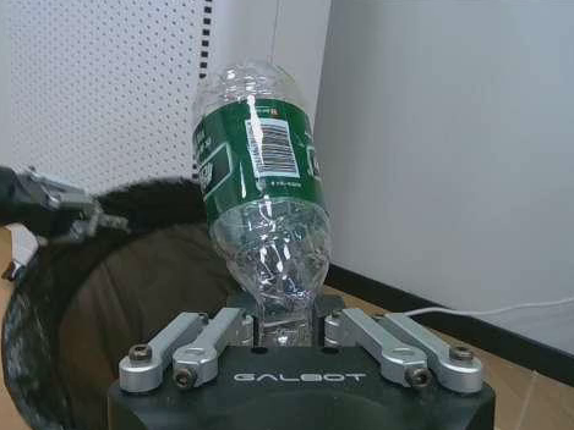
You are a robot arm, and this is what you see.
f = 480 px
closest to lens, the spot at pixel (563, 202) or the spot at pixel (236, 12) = spot at pixel (236, 12)
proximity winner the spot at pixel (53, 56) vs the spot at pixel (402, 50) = spot at pixel (53, 56)
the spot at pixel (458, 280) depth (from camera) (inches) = 41.1
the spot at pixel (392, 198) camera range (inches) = 42.8
